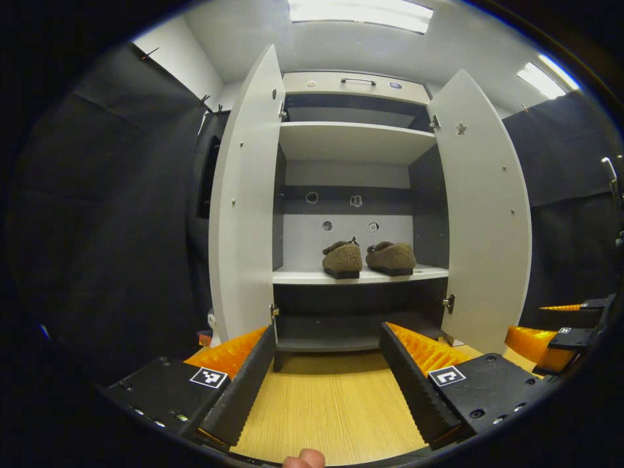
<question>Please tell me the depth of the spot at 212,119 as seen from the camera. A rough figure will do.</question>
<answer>roughly 108 centimetres</answer>
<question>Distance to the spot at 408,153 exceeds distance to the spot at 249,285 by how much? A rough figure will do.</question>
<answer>roughly 28 centimetres</answer>
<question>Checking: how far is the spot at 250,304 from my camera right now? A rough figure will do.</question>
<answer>roughly 31 centimetres</answer>
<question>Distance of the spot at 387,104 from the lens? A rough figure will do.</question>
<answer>roughly 54 centimetres</answer>
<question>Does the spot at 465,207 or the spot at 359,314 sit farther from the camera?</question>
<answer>the spot at 359,314</answer>
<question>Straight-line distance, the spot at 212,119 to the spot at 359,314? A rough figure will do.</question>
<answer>roughly 151 centimetres</answer>
